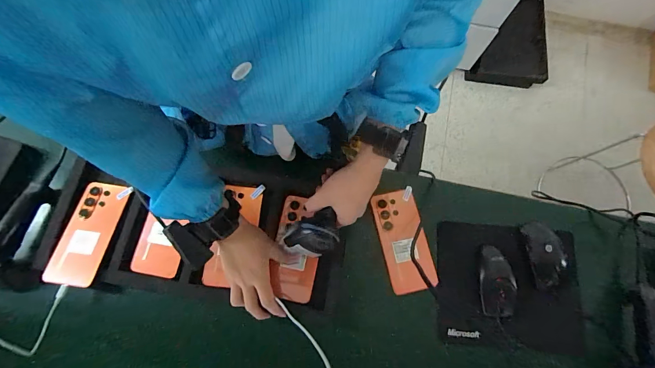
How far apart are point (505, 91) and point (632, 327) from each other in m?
1.141

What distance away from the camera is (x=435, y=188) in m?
0.581

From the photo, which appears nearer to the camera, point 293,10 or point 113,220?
point 293,10

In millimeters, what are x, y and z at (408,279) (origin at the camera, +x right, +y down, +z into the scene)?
(135, 159, 535)

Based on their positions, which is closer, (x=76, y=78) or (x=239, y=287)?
(x=76, y=78)

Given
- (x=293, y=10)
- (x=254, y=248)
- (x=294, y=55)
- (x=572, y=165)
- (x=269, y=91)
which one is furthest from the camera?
(x=572, y=165)

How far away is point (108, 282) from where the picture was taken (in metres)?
0.502

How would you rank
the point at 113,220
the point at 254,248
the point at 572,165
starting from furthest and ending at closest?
the point at 572,165, the point at 113,220, the point at 254,248

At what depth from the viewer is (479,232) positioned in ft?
1.807

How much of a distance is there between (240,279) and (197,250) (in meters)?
0.080

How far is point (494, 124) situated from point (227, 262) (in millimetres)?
1298

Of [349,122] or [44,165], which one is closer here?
[349,122]

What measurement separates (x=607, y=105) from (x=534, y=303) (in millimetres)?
1306

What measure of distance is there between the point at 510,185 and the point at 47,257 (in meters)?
1.422

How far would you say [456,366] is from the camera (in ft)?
1.660

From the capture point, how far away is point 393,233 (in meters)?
0.555

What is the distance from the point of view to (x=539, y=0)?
1.401 m

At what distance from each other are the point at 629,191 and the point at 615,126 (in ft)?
0.918

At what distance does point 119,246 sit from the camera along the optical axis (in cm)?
52.4

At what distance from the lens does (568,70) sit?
1410mm

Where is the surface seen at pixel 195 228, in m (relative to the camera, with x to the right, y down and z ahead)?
(-0.176, 0.060, 0.431)

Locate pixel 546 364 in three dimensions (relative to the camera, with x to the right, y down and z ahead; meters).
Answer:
(0.329, 0.271, 0.486)

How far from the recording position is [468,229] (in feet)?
1.826
